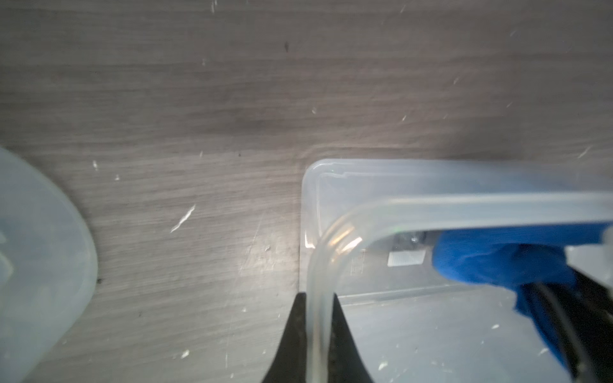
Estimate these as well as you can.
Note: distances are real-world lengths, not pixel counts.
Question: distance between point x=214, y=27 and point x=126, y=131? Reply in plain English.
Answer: About 0.076 metres.

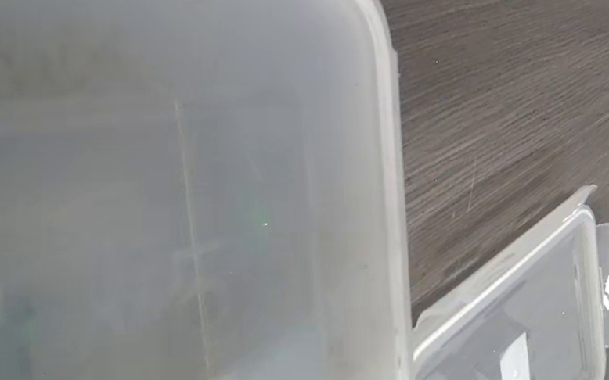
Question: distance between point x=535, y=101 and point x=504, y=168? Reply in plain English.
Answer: About 0.053 metres.

